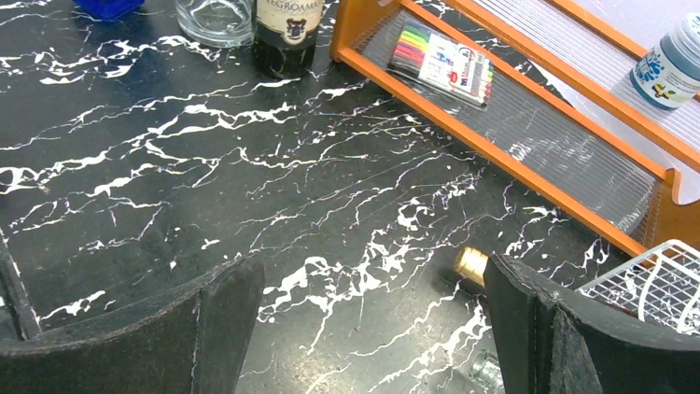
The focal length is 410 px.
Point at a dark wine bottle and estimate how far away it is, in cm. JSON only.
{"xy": [289, 6], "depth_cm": 40.2}
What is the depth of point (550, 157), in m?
0.563
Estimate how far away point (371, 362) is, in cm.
35.8
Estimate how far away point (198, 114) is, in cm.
42.8
